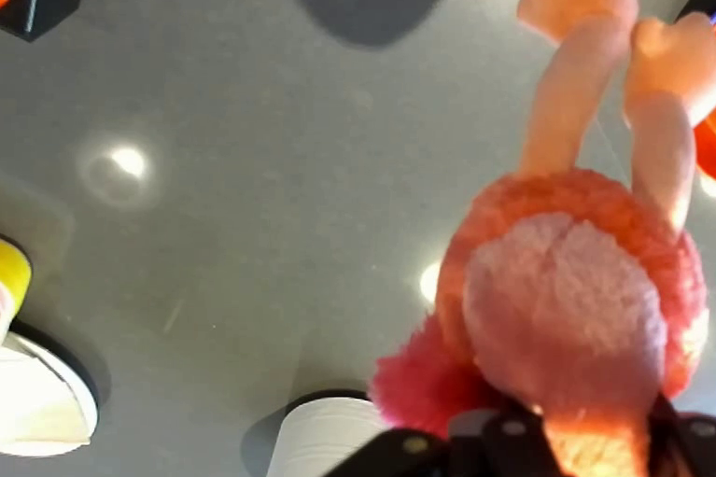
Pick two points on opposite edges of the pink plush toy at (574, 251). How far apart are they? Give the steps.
Physical span ≈ 5.9 cm
Endpoints: (468, 213), (705, 298)
Apparent span = √((705 - 468)² + (298 - 213)²) = 252 px
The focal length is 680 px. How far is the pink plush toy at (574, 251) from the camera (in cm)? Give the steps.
Depth = focal length × physical span / apparent span = 680 × 5.9 / 252 = 15.9 cm
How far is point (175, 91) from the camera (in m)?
0.52
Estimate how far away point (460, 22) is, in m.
0.48
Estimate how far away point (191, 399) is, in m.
0.75
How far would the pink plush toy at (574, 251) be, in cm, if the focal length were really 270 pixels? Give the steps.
Depth = focal length × physical span / apparent span = 270 × 5.9 / 252 = 6.3 cm
